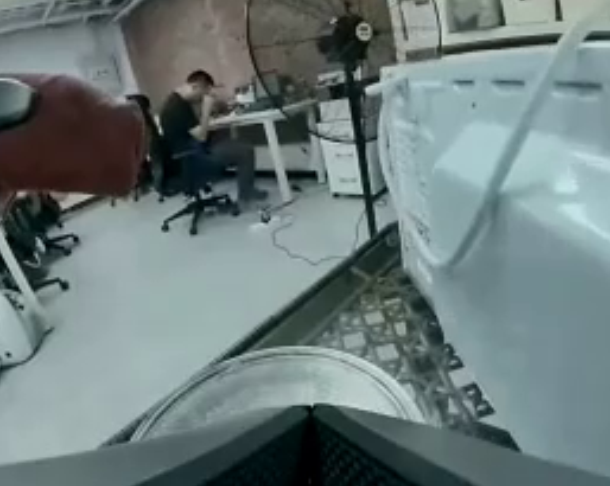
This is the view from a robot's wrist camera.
[INFO] pixel (390, 359) distance to camera: 35.3 cm
[INFO] the plate at (276, 380) z distance from camera: 32.6 cm
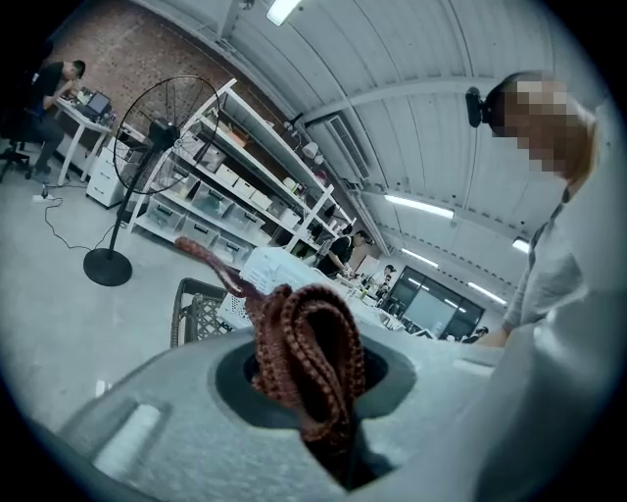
[INFO] pixel (329, 163) distance to camera: 277.5 cm
[INFO] pixel (325, 201) z distance from camera: 255.7 cm
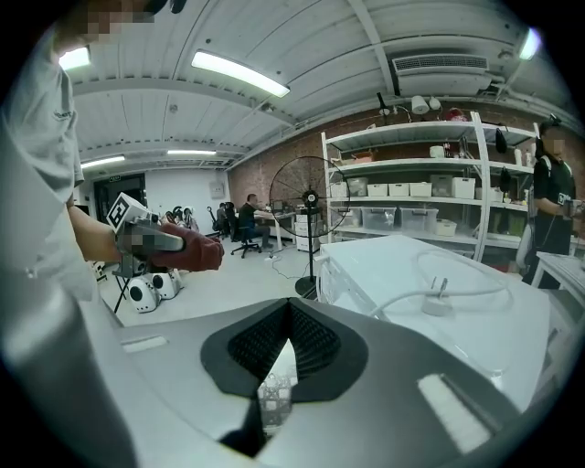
[INFO] the microwave at (393, 271) distance to camera: 20.4 cm
[INFO] pixel (220, 120) z distance from camera: 220.2 cm
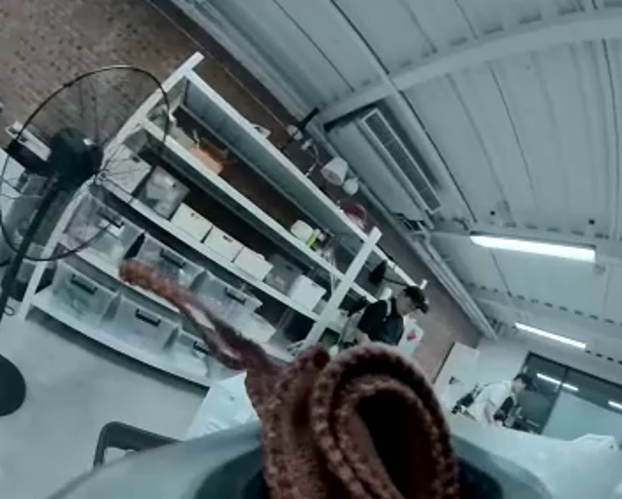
[INFO] pixel (240, 66) distance to camera: 235.3 cm
[INFO] pixel (589, 178) z distance from camera: 134.8 cm
